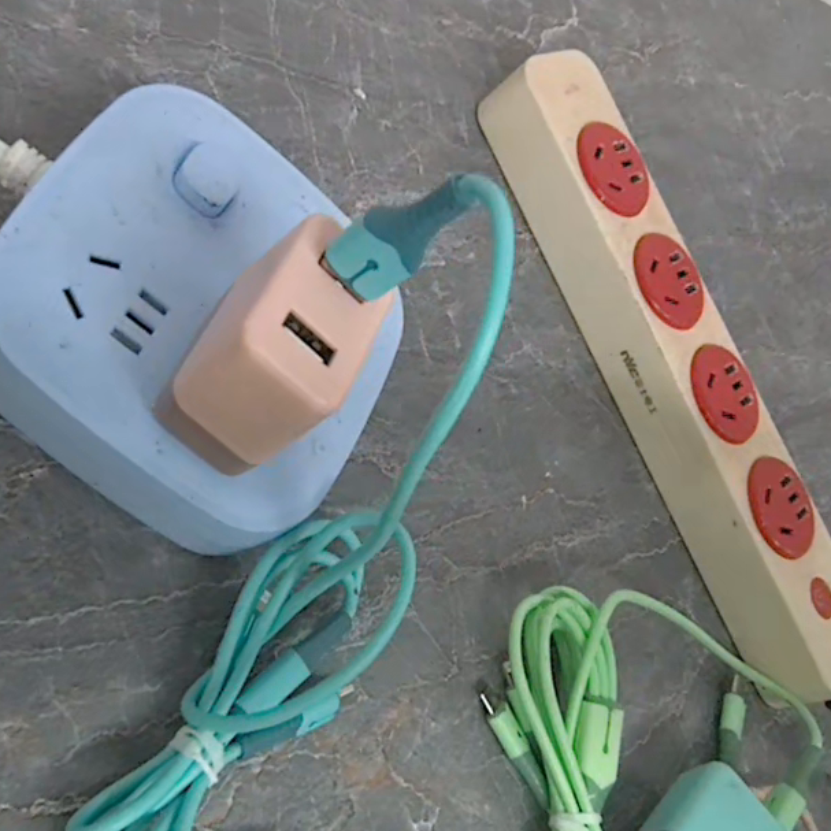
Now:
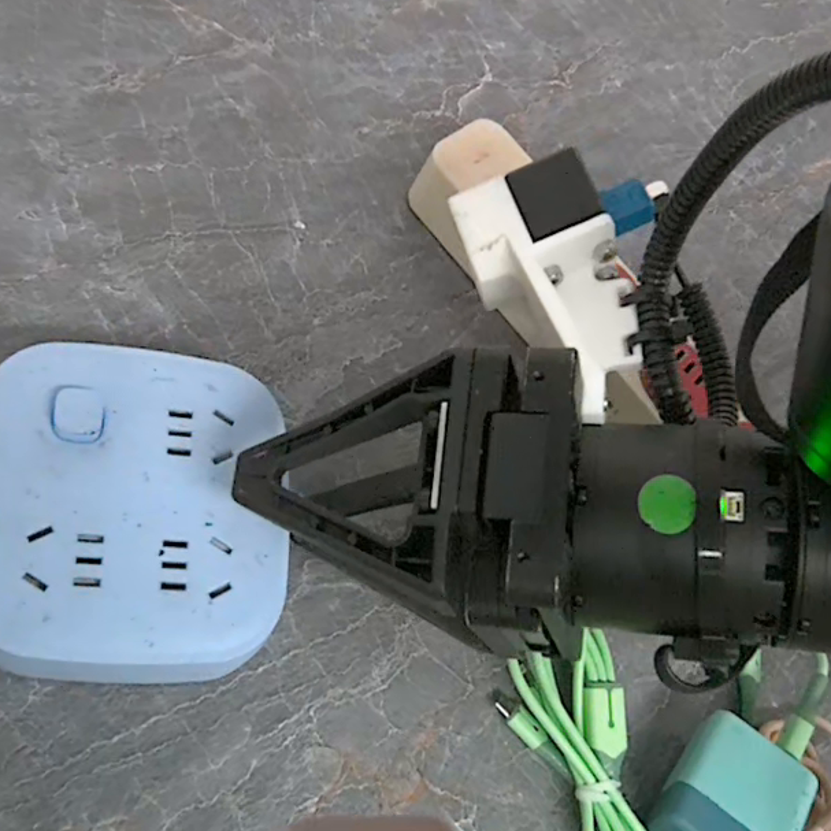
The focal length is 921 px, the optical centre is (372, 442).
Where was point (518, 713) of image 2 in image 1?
[502, 713]
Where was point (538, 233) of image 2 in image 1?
moved
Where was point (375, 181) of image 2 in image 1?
[446, 79]
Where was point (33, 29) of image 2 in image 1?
out of view
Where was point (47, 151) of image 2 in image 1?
out of view
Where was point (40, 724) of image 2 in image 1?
out of view
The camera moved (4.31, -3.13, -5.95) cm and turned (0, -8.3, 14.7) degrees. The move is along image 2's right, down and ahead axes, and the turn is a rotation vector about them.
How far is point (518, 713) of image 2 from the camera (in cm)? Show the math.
In image 1: (502, 713)
Lens distortion: small, but non-square pixels can throw off triangulation
Depth by eye ≈ 32.2 cm
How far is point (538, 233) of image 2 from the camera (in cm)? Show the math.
In image 1: it moved, so can't triangulate
Depth by eye ≈ 32.7 cm
